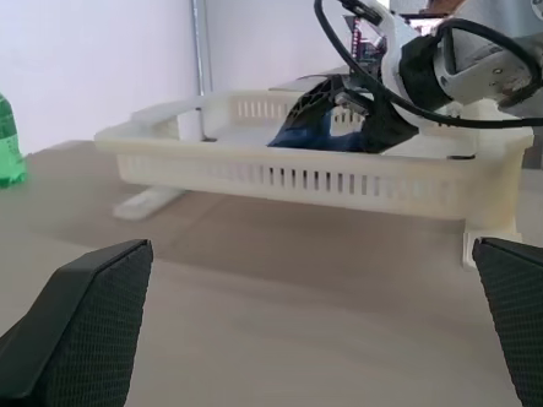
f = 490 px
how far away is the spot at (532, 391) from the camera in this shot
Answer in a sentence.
In camera coordinates, the spot at (532, 391) has a depth of 0.081 m.
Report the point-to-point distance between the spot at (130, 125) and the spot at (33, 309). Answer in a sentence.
The estimated distance from the spot at (33, 309) to the spot at (130, 125) is 0.447 m.
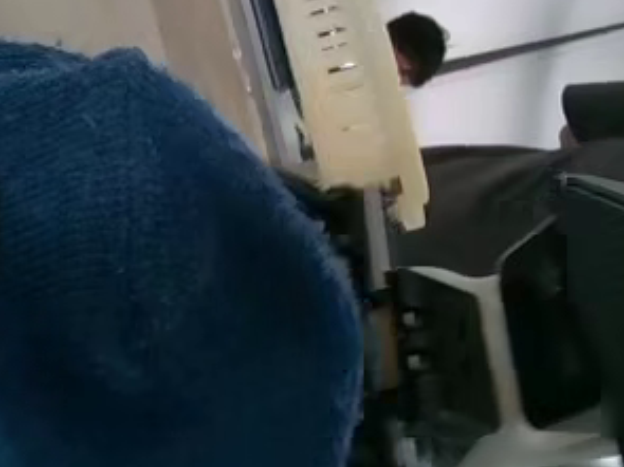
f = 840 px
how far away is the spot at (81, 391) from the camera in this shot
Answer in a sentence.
In camera coordinates, the spot at (81, 391) has a depth of 0.108 m.
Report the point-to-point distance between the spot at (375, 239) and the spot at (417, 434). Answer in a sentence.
The estimated distance from the spot at (417, 434) to the spot at (375, 239) is 0.054 m.
